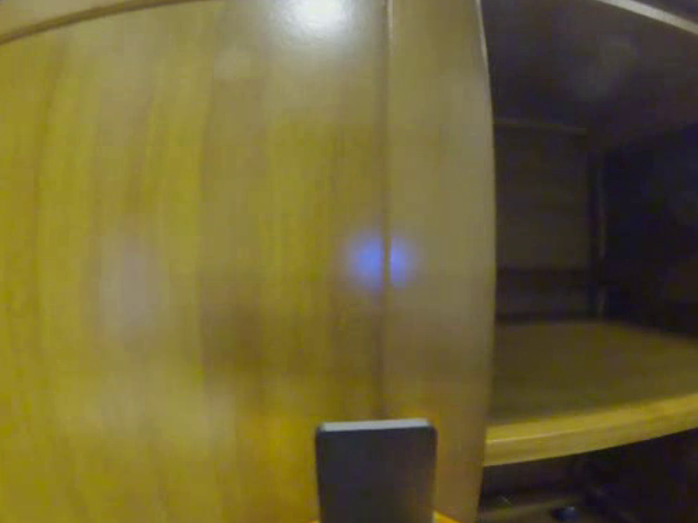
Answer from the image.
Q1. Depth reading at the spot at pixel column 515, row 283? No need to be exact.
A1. around 52 cm

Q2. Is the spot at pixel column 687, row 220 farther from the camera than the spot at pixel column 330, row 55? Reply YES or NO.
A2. YES

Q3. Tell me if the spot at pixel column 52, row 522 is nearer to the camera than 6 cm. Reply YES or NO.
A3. NO

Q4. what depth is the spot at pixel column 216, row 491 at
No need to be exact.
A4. around 14 cm

